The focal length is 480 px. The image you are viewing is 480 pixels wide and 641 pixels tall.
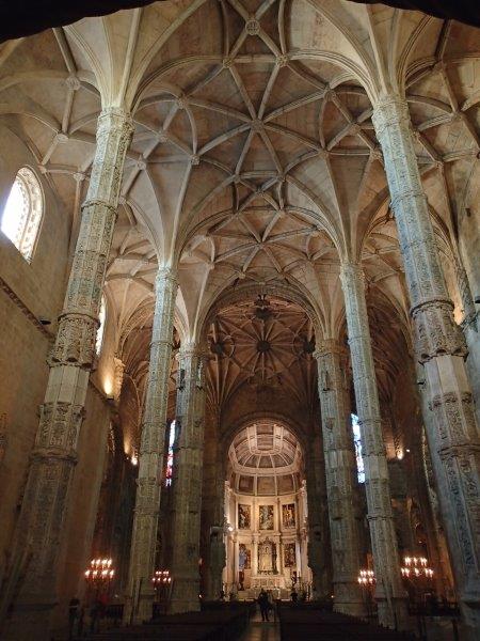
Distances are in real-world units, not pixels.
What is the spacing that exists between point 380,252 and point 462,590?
19105 mm

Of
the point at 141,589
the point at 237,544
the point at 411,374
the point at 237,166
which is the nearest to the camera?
the point at 141,589

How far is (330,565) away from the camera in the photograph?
33250mm

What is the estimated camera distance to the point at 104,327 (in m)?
25.4

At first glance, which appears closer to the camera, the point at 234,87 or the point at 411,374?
the point at 234,87

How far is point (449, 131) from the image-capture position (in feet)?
59.5

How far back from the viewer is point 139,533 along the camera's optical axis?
15.2 meters

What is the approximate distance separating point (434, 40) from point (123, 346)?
21.5 m

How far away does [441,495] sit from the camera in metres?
23.0

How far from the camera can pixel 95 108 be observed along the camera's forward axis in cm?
1725

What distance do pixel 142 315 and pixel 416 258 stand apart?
2120cm

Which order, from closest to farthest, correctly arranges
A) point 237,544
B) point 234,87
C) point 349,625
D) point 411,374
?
point 349,625 < point 234,87 < point 411,374 < point 237,544

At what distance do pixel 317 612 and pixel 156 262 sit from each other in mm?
17450

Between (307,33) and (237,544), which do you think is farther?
(237,544)

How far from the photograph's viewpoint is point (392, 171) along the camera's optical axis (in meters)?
11.8

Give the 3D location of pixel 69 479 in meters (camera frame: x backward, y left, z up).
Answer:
(-8.53, 3.01, -2.80)

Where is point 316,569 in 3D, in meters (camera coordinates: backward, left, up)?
(-33.28, -5.26, -17.18)

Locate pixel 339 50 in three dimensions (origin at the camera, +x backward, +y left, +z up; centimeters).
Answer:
(-1484, -307, 829)

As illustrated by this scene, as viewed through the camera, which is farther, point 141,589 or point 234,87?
point 234,87

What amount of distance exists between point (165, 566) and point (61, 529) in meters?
27.0

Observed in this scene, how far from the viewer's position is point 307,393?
135ft

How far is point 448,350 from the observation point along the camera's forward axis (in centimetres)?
916

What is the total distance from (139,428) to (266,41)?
102 feet
